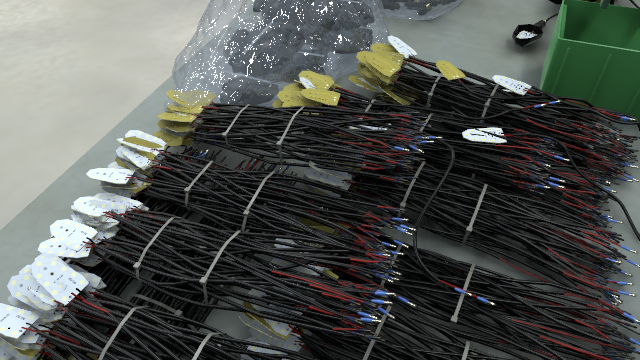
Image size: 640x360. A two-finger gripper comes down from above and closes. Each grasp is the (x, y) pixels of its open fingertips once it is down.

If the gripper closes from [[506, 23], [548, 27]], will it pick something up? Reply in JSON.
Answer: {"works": false, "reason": "off_balance"}

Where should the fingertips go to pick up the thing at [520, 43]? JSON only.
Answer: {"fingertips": [[509, 33], [546, 41]]}

